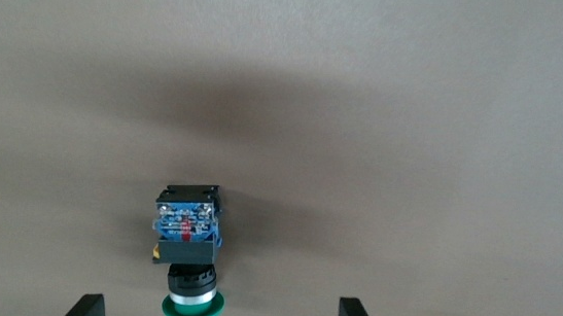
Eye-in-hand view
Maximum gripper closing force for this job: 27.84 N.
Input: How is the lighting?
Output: The lighting is soft and a bit dim, with blurry shadows across the surface.
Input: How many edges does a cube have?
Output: Twelve edges
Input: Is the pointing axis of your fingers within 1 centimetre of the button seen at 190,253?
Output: No
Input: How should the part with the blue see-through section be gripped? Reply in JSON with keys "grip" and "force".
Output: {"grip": "across the sides of the body", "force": "gentle"}
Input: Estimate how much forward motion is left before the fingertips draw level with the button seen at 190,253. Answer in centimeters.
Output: 6.2
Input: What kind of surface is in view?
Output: A plain, greyish-beige flat surface
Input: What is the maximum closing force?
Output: The maximum closing force is 27.84 N.
